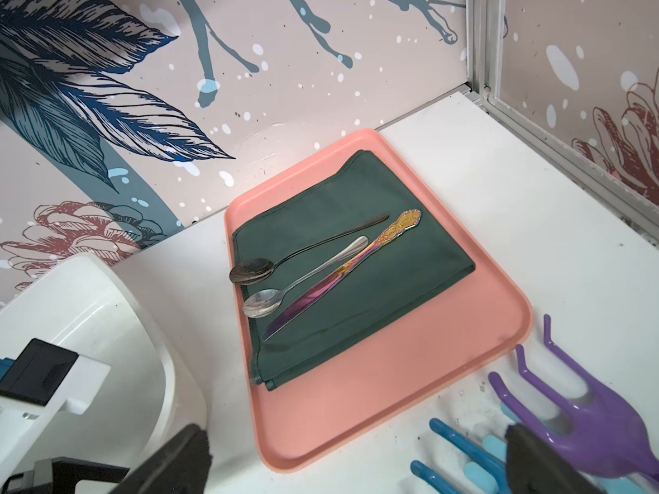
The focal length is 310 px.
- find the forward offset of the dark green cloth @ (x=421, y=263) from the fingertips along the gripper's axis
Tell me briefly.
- Around 23 cm forward.
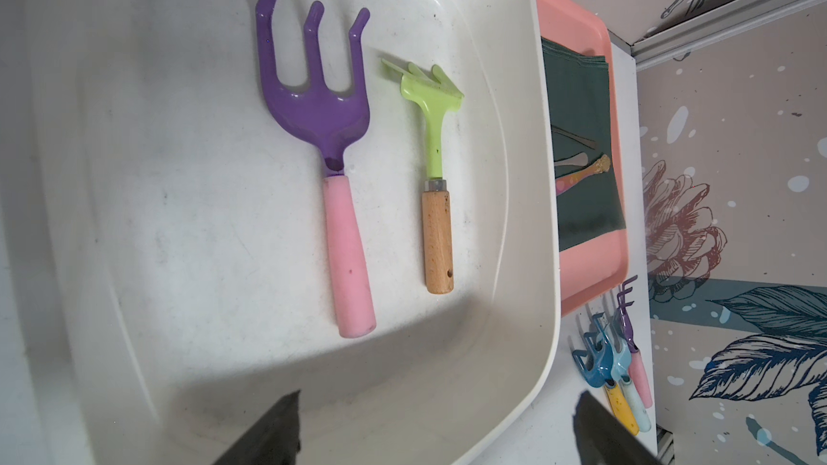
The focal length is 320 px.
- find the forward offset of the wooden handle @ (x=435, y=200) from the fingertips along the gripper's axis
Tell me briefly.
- Around 18 cm forward.
